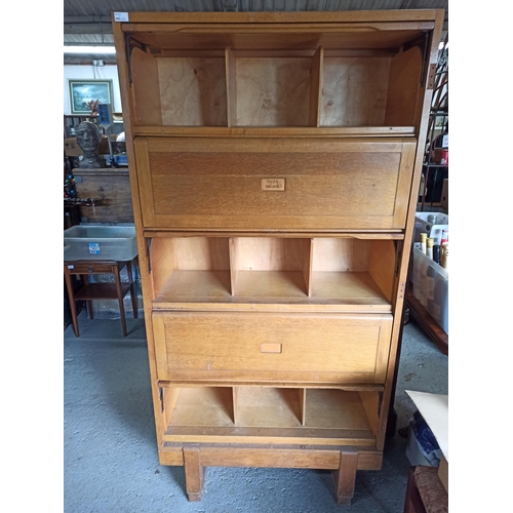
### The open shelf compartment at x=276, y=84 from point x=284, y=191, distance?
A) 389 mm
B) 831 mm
A

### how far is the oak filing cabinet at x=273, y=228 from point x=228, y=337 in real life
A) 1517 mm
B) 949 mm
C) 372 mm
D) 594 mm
C

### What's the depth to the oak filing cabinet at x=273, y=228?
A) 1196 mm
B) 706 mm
A

